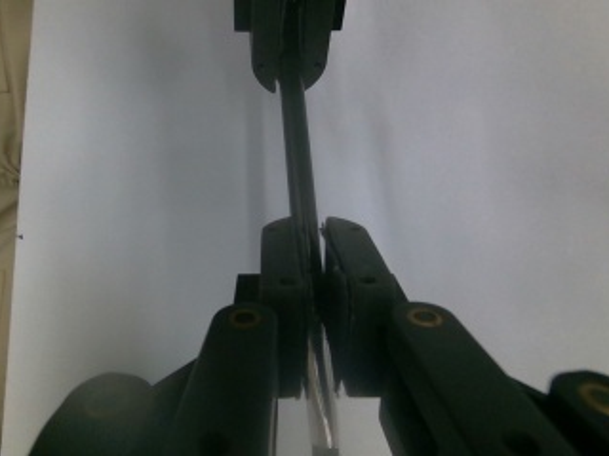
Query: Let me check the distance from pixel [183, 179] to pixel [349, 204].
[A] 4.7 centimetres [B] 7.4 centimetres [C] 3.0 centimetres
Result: [B] 7.4 centimetres
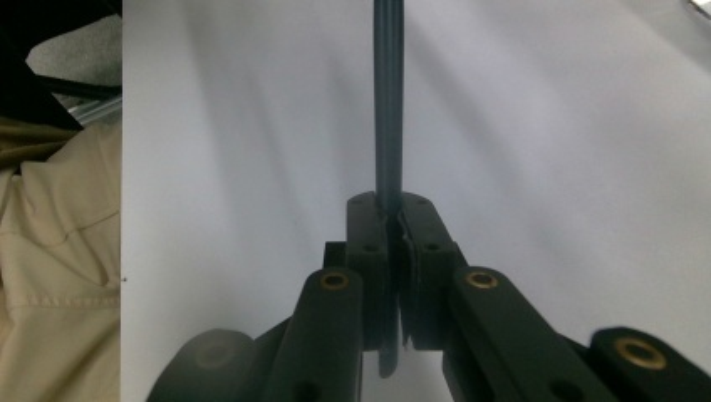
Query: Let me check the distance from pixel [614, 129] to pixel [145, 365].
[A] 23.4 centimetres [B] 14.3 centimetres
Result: [A] 23.4 centimetres
